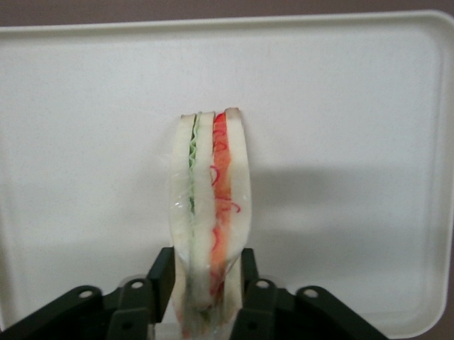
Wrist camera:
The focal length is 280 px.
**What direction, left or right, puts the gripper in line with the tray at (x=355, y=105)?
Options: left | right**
right

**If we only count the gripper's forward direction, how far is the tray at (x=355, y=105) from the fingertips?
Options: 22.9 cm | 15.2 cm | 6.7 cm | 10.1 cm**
6.7 cm

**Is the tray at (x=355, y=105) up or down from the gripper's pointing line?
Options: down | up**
up

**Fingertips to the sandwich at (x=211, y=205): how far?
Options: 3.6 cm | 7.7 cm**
3.6 cm

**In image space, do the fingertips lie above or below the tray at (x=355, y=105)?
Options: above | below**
below

